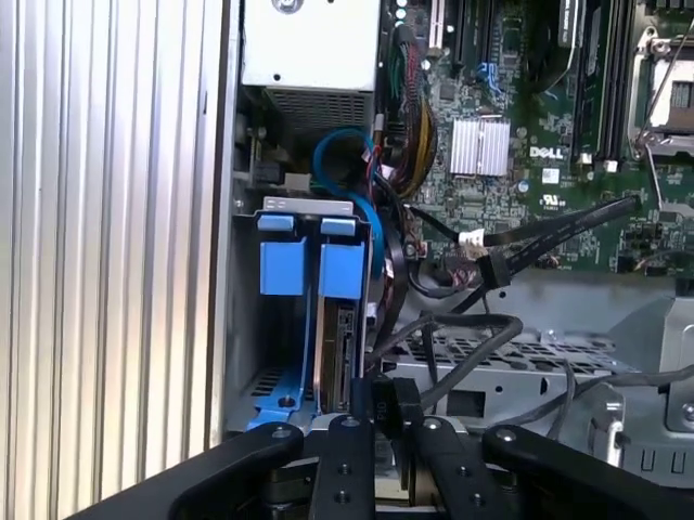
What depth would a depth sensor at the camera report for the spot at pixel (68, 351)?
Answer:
375 mm
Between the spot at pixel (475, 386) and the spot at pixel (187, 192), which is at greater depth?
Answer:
The spot at pixel (187, 192)
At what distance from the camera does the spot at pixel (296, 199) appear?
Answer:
209 mm
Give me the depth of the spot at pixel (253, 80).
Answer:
197 mm
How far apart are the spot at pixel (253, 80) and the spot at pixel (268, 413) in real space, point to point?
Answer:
172 mm
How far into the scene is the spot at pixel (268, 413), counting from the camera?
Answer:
236 mm
